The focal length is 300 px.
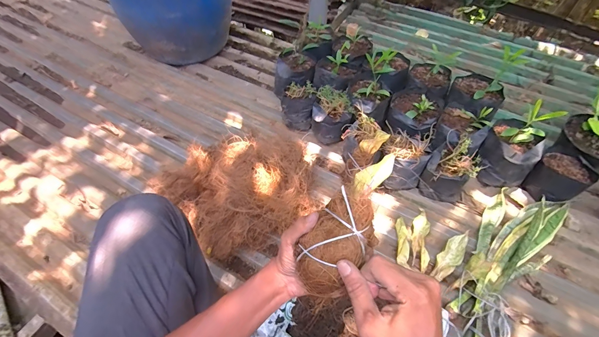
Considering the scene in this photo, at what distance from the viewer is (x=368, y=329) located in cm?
26.4

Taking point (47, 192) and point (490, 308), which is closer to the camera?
point (490, 308)

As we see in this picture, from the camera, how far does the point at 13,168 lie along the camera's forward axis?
93.3cm

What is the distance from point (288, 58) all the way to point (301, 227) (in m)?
0.87

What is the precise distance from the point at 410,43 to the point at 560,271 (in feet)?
3.39

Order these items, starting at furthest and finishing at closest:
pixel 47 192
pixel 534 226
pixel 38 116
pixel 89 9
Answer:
1. pixel 89 9
2. pixel 38 116
3. pixel 47 192
4. pixel 534 226

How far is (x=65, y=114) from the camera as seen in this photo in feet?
3.59

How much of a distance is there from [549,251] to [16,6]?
244.9 centimetres

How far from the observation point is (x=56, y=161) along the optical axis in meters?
0.96

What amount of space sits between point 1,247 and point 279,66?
0.96 meters

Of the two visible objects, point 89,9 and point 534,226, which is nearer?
point 534,226

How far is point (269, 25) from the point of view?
1484mm

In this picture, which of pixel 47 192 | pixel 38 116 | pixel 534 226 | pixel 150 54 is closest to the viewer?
pixel 534 226

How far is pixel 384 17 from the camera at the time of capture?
1.49 m

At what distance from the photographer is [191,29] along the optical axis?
1107 millimetres

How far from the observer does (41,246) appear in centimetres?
78.8

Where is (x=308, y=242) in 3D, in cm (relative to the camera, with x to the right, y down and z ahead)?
(0.9, 8.1, 32.5)

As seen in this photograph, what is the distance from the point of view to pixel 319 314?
614 millimetres

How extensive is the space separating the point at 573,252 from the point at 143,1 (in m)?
1.55

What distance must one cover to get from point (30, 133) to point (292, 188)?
97.9 cm

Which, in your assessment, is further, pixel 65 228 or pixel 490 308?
pixel 65 228

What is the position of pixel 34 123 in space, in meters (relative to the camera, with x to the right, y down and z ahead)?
(-0.943, -0.161, 1.058)

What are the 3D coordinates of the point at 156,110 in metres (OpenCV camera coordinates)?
(-0.532, -0.217, 1.106)
